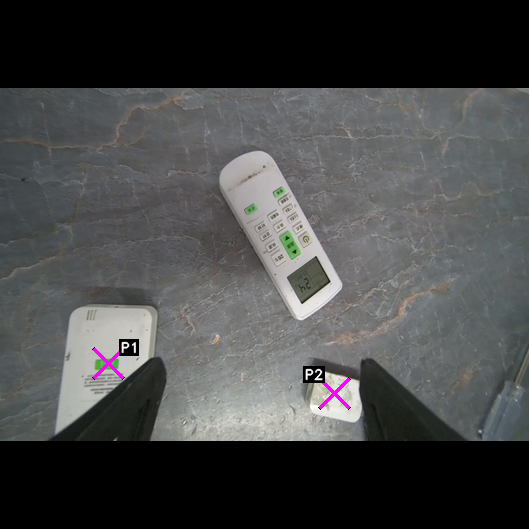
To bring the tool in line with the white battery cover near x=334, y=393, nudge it right.
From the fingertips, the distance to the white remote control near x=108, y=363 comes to 120 mm.
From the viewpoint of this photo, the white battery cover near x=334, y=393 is 183 mm away.
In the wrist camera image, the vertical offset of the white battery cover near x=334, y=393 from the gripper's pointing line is 99 mm down.
